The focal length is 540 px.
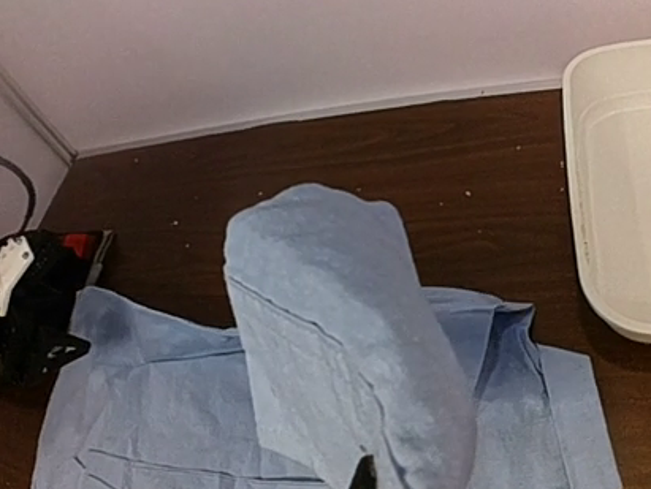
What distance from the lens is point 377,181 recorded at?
2.133ft

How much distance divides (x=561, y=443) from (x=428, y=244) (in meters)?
0.259

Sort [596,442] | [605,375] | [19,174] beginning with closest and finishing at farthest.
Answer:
[596,442], [605,375], [19,174]

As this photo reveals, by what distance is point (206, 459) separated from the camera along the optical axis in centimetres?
51.6

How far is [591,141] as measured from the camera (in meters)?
0.544

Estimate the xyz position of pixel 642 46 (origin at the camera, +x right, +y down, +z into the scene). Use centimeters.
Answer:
(35.7, -22.0, 50.4)

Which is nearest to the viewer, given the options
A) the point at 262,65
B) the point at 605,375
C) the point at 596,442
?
the point at 596,442

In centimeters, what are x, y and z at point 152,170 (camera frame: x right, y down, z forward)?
(-28.7, -11.8, 85.6)

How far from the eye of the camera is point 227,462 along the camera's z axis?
0.505 metres

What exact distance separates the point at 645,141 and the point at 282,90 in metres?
0.509

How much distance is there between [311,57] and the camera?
71.2 cm

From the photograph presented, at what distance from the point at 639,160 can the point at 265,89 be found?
53.1cm

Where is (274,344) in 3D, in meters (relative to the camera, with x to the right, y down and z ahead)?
(-0.013, 0.025, 0.134)

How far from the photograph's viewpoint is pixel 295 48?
2.309ft

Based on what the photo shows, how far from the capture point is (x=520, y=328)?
454mm

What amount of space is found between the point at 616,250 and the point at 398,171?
28.0 cm

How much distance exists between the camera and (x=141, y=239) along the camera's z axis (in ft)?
2.512

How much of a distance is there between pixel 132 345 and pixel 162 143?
402 millimetres

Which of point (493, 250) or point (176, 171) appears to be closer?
point (493, 250)

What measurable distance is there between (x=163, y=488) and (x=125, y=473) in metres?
0.062

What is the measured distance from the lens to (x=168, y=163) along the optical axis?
848mm

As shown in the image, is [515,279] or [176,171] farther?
[176,171]

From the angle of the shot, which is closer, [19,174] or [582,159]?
[582,159]
